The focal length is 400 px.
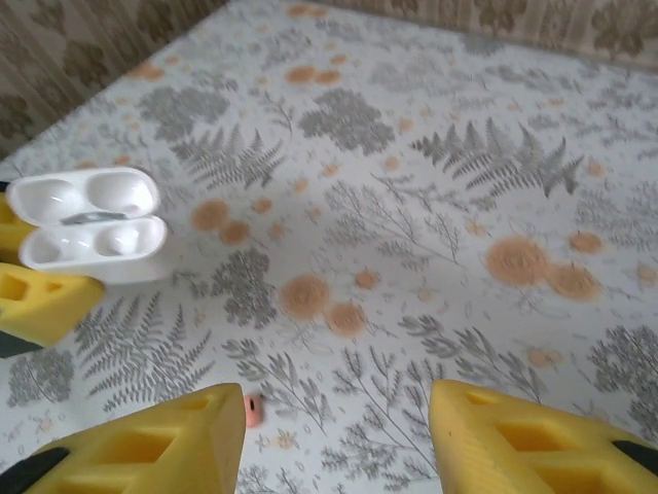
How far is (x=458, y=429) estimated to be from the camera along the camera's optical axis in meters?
0.074

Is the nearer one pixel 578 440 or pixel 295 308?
pixel 578 440

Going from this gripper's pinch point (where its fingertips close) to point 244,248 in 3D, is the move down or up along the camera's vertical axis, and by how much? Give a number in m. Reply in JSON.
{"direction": "up", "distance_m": 0.034}

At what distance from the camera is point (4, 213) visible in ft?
0.567

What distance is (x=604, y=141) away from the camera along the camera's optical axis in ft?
1.206

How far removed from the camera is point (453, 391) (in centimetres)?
8.2

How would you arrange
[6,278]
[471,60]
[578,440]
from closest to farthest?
[578,440]
[6,278]
[471,60]

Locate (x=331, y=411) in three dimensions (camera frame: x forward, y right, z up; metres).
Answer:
(0.281, 0.000, -0.115)

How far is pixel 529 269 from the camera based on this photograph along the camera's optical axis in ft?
1.024

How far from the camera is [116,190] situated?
16.6 centimetres

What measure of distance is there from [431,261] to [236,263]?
17.4 centimetres

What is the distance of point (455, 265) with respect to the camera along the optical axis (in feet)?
1.070

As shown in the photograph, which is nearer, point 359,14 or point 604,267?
point 604,267

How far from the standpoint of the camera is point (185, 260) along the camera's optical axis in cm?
38.5

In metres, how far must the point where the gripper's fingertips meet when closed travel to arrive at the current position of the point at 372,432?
0.198

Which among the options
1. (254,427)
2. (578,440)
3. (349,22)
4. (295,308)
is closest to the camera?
(578,440)

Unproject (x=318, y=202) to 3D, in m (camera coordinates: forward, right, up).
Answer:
(0.393, -0.013, 0.043)

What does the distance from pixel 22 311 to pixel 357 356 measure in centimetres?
20.9

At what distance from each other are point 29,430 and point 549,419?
0.392m

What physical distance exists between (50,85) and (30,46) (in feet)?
0.185

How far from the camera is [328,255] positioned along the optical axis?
0.356 metres

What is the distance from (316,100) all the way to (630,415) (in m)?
0.425

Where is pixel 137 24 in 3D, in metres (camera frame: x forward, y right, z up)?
(0.669, -0.328, 0.375)

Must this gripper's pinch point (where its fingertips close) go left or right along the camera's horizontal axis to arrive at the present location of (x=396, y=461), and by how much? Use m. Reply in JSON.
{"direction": "right", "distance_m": 0.040}

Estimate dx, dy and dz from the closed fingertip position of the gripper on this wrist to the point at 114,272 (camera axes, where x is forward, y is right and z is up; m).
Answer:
(0.077, -0.094, 0.025)

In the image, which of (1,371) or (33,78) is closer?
(1,371)

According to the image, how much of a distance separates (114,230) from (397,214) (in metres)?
0.250
